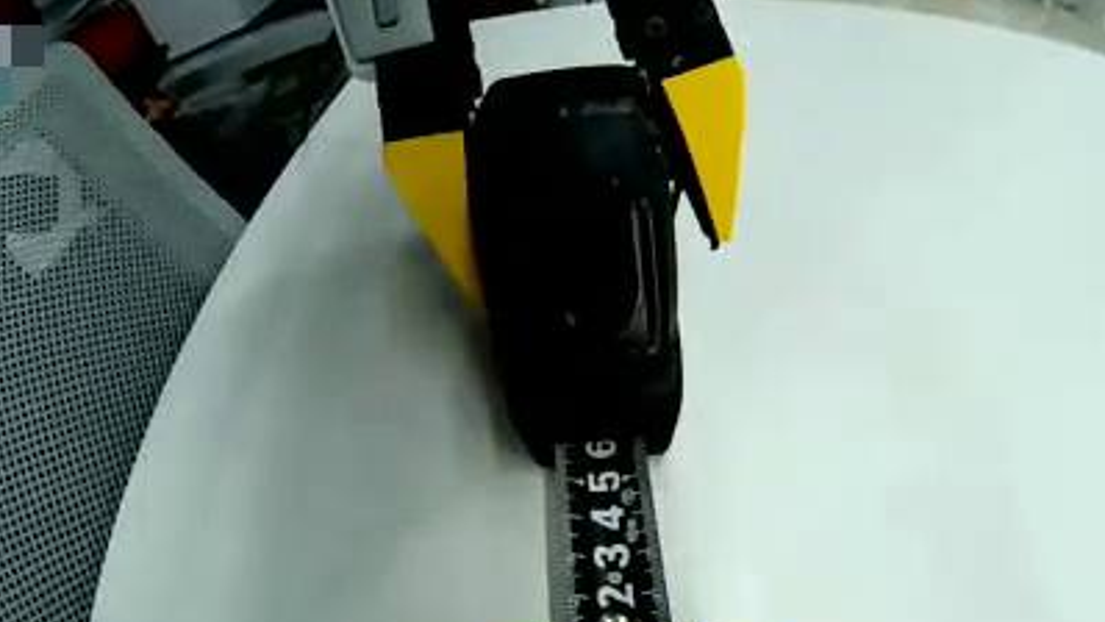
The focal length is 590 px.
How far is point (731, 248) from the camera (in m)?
0.204
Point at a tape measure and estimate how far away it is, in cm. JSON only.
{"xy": [603, 551], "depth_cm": 13.0}
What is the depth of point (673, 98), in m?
0.131
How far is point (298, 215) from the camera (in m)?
0.244
